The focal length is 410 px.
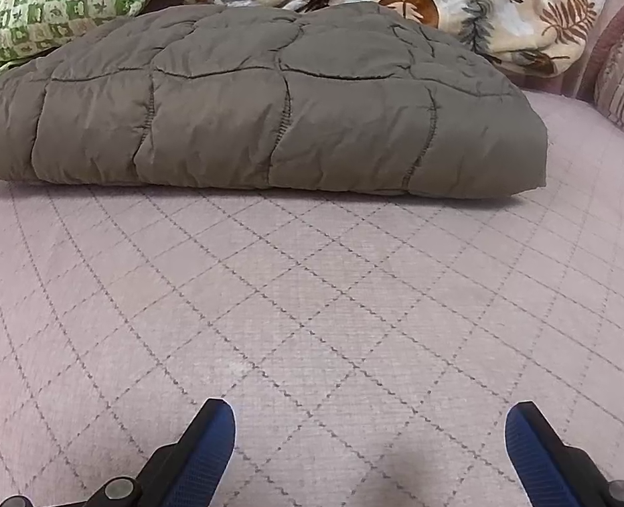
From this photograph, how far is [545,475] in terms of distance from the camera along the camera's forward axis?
7.2 centimetres

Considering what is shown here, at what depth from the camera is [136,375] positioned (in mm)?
178

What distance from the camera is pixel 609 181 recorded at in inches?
14.70

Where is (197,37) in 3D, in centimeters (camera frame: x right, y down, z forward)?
(-9.8, -17.7, 29.6)

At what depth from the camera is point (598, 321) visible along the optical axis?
0.696 ft

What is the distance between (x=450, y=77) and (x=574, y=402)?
0.796 feet

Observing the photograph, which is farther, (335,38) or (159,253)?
(335,38)

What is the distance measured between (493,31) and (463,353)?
0.604 m

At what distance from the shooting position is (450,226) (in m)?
0.286

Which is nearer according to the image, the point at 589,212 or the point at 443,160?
the point at 443,160

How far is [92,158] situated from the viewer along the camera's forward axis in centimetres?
26.7

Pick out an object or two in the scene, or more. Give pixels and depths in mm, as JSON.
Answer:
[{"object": "folded grey-brown quilted coat", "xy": [250, 132], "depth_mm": 261}]

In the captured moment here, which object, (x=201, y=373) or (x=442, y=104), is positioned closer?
(x=201, y=373)

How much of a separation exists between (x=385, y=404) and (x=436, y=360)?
0.124 ft

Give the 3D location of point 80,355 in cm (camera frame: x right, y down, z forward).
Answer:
(-12.2, 4.9, 18.5)

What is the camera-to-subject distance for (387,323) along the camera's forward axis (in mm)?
211

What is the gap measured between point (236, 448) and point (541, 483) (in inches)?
4.79

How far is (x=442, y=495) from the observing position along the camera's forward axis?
0.141 m
